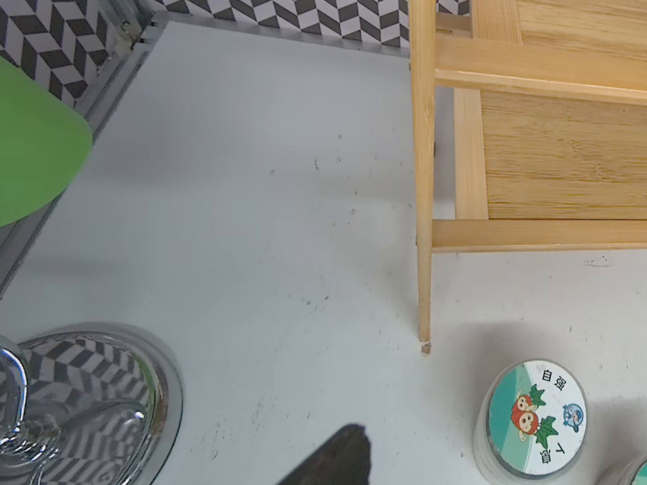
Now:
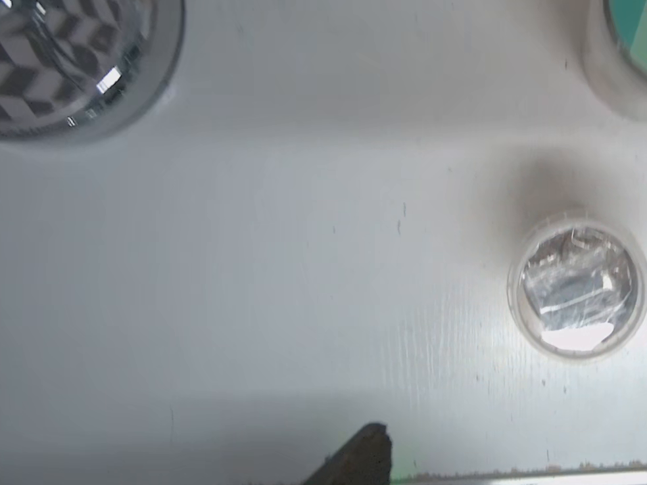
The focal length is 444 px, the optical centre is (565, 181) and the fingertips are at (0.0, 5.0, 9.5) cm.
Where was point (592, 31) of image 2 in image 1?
[478, 437]
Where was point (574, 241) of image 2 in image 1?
out of view
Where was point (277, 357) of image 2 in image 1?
out of view
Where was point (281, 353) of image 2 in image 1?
out of view
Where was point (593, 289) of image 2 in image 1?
out of view
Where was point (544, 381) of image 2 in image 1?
out of view
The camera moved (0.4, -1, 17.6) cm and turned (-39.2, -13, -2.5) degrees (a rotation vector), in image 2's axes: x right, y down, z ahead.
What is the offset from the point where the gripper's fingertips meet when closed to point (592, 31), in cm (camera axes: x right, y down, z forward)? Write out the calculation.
Same point in image 1: (478, 437)
Lens distortion: small, but non-square pixels can throw off triangulation
Estimated depth ≈ 20.5 cm
Right of the camera ≈ 1.2 cm
Down from the camera ≈ -6.5 cm
From the fingertips = (right, down, depth) - fingertips = (1.2, -6.5, 20.5) - (0.0, 5.0, 9.5) = (1.2, -11.5, 11.0) cm
Between the fingers? no
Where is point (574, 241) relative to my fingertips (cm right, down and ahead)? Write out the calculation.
Same point in image 1: out of view, so can't triangulate
Estimated depth ≈ 21.4 cm
Right of the camera ≈ 0.4 cm
Down from the camera ≈ 2.7 cm
From the fingertips = (right, down, depth) - fingertips = (0.4, 2.7, 21.4) - (0.0, 5.0, 9.5) = (0.4, -2.3, 11.9) cm
Between the fingers? no
